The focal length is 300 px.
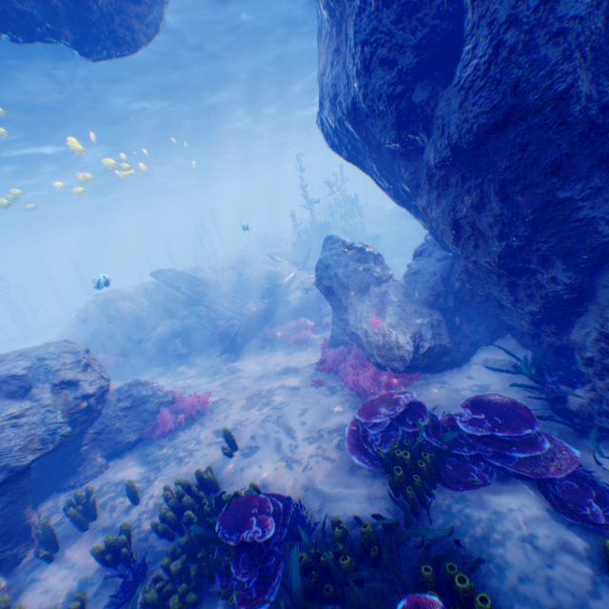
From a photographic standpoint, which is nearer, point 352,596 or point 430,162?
point 352,596

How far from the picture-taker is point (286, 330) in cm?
1458

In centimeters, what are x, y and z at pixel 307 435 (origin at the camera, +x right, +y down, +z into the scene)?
(8, 298, 693)

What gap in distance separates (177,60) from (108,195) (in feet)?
89.6

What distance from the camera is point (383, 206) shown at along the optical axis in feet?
120

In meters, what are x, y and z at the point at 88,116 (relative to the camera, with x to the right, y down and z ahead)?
(-11.87, -10.31, 16.70)

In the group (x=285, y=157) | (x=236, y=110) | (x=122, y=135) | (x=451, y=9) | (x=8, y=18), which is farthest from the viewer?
(x=285, y=157)

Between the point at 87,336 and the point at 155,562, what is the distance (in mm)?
14754

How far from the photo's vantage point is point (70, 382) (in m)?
7.03

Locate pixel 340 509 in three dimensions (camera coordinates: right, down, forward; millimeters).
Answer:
(592, 3401, 5051)

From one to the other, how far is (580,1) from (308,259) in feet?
62.9

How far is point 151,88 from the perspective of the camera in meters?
15.9

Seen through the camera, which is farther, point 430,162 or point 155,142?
point 155,142

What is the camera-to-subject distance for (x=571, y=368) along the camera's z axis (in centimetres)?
625

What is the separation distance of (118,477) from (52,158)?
23.1 m

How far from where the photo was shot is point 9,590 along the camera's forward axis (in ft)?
16.9

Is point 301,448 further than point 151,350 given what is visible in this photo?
No

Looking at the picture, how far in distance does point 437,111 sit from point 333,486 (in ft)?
21.9

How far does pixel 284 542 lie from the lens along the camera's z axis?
4824mm

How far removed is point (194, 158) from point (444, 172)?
32.2 meters

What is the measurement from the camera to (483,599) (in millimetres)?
3074

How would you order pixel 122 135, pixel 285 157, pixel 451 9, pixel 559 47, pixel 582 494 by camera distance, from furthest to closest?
pixel 285 157 > pixel 122 135 > pixel 451 9 > pixel 582 494 > pixel 559 47

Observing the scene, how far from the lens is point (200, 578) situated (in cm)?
463
